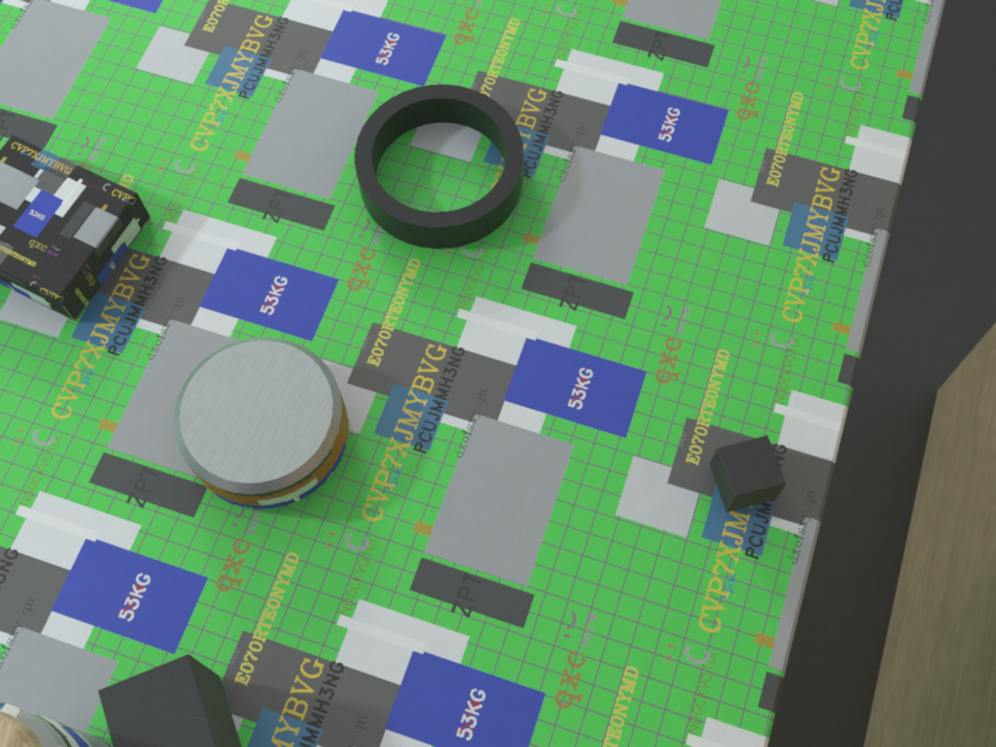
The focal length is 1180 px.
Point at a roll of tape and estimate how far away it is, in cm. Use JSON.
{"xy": [428, 112], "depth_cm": 69.3}
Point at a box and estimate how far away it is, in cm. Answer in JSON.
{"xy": [61, 227], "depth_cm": 64.6}
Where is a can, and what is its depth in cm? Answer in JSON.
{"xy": [261, 422], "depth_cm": 59.2}
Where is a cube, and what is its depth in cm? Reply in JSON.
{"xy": [747, 473], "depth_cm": 58.7}
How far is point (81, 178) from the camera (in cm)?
65.9
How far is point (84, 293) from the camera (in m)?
0.650
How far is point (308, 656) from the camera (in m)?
0.581
